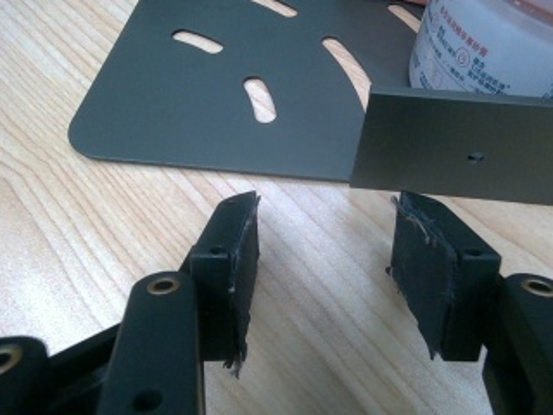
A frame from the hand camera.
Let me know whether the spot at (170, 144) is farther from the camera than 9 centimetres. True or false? true
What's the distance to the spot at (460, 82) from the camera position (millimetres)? I'd say 108 millimetres.
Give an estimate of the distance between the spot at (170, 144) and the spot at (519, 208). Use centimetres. Straight line: 11.8 centimetres.
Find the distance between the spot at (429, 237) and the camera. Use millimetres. I'd estimate 74 millimetres.
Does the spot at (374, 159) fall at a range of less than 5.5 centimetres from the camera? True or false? false
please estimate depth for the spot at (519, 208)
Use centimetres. 11.7 centimetres.
